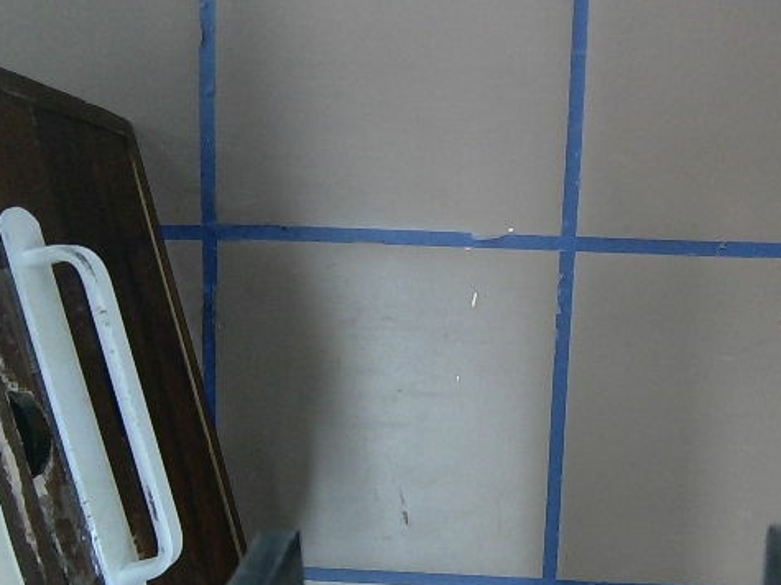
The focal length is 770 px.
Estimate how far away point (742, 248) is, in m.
0.497
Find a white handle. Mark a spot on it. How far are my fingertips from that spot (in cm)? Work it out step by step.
Where the fingertips would meet: at (532, 546), depth ≈ 15.9 cm
White handle: at (30, 257), depth ≈ 34.7 cm
Forward = object depth - fingertip depth = 34.7 - 15.9 = 18.8 cm
Right of the fingertips ≈ -21.3 cm
Down from the fingertips ≈ -8.5 cm
Total distance = sqrt(forward^2 + right^2 + down^2) = sqrt(18.8^2 + (-21.3)^2 + (-8.5)^2) = 29.7 cm
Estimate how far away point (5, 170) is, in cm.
35.6
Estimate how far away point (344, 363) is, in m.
0.516
